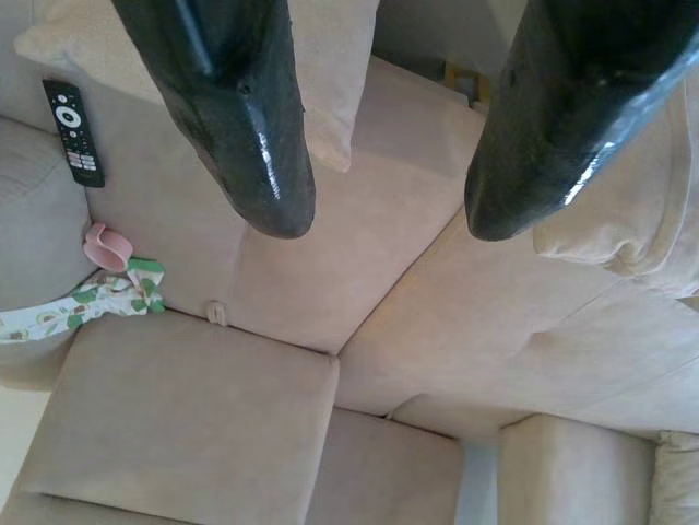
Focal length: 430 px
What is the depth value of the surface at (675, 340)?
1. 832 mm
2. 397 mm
1
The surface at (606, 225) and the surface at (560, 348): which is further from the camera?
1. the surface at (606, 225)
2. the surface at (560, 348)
2
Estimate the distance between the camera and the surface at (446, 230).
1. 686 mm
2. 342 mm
1
